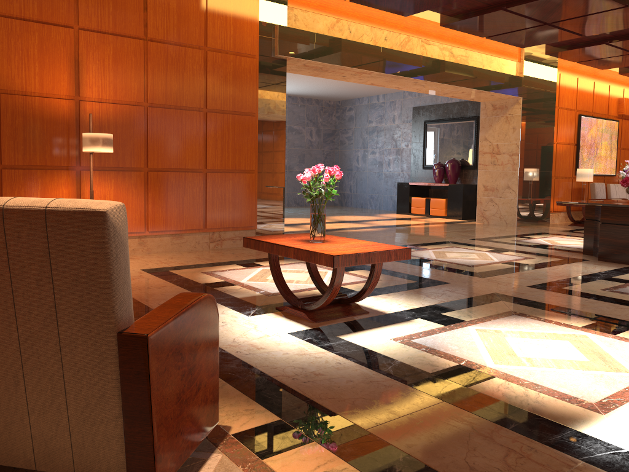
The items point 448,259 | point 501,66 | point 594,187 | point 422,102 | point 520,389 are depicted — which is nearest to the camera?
point 520,389

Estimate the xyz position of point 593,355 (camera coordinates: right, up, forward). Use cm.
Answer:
(167, -85, 326)

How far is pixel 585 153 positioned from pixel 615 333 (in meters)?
10.8

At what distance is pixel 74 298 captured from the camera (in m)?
1.64

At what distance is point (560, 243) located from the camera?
28.9ft

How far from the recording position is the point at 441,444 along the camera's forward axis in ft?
7.05

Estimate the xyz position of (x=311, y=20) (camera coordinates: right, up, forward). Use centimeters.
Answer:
(-4, 292, 820)

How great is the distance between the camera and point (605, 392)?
2.70m

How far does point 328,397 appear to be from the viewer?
2.57m

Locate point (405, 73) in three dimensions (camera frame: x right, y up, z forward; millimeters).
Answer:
(1565, 2414, 9340)

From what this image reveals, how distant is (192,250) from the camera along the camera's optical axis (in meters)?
7.30

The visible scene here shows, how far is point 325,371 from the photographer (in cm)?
292

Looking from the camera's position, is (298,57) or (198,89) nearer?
(198,89)

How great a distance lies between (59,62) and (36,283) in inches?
207

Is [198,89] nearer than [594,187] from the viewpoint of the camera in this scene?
Yes

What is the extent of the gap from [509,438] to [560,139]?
38.7ft

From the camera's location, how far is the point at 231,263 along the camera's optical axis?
633cm

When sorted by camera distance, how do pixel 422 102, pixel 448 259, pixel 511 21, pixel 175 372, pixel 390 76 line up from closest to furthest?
pixel 175 372, pixel 448 259, pixel 511 21, pixel 390 76, pixel 422 102

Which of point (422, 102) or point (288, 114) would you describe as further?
point (288, 114)

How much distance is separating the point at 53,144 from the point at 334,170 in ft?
12.2

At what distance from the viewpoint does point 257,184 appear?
782cm

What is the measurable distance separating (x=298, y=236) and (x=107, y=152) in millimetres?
2472

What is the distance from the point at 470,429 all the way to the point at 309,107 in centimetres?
1579
